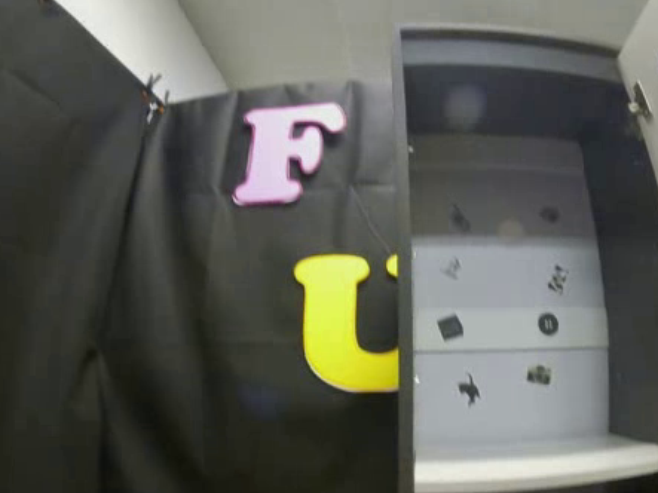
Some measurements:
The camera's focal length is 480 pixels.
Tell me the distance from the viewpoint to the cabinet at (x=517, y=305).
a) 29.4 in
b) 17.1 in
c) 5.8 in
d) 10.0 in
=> a
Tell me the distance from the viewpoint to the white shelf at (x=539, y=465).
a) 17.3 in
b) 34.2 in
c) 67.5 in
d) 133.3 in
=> a
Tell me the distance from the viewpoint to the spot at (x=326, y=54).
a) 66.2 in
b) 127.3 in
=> b
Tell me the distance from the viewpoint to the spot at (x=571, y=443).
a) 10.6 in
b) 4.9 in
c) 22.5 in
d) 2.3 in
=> c
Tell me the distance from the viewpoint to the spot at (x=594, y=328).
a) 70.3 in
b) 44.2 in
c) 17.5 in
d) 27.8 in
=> d
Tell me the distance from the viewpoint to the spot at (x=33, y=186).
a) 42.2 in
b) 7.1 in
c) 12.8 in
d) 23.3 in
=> a
